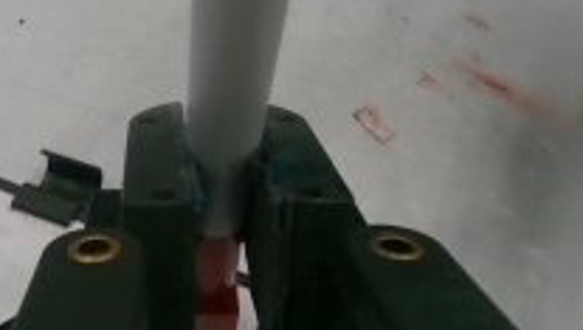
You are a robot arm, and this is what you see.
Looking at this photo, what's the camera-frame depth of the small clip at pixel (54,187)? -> Around 14.8 centimetres.
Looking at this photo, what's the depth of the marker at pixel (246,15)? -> Around 8.0 centimetres.
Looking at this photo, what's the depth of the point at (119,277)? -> Around 6.8 centimetres.
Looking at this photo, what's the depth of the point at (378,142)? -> Around 18.2 centimetres.
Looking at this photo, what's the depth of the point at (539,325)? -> Around 15.0 centimetres.
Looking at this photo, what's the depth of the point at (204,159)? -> Around 9.5 centimetres.
